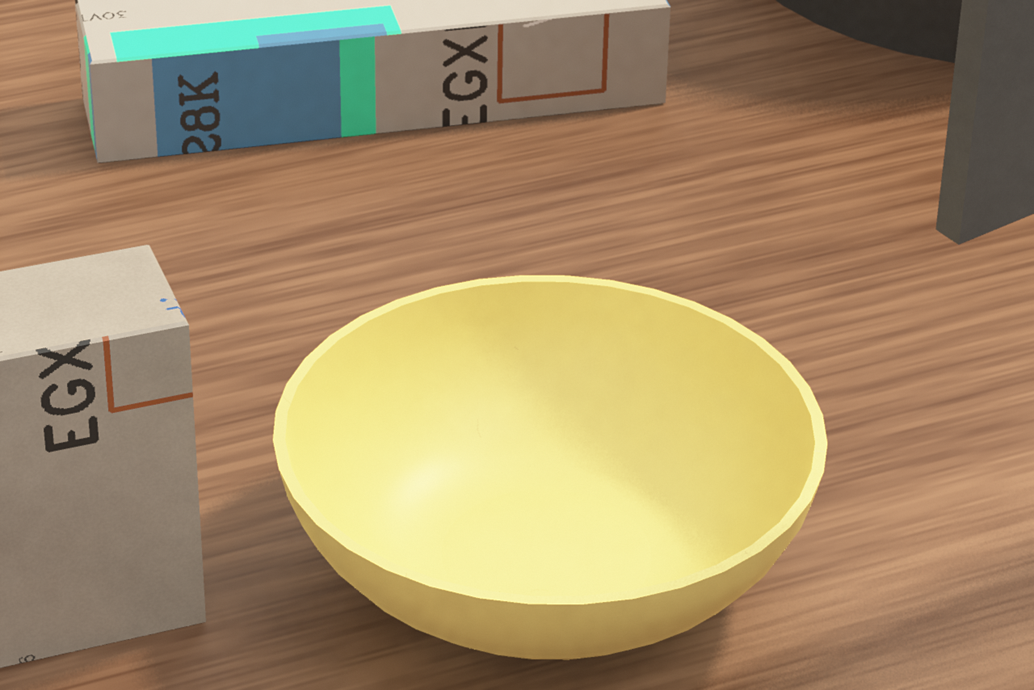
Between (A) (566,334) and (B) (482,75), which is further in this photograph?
(B) (482,75)

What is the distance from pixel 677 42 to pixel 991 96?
333mm

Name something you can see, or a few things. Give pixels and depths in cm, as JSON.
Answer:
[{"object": "bowl", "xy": [549, 461], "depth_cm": 78.7}]

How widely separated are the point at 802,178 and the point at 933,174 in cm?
4.2

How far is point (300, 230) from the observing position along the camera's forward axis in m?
0.889

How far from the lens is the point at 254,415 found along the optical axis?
2.661 ft

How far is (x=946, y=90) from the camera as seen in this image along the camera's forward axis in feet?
3.171

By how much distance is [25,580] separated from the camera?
2.329 ft

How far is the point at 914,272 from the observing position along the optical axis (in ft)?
2.873

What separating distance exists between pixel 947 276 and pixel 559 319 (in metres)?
0.144

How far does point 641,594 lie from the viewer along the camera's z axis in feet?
2.233

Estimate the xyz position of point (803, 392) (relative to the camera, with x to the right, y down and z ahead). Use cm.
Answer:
(7.3, 1.2, 74.8)

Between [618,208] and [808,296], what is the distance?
7.2cm

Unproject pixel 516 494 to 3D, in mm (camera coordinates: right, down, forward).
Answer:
(0, 39, 777)

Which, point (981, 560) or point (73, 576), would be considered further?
point (981, 560)

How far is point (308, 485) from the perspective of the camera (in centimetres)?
74.0

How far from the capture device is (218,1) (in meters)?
0.931
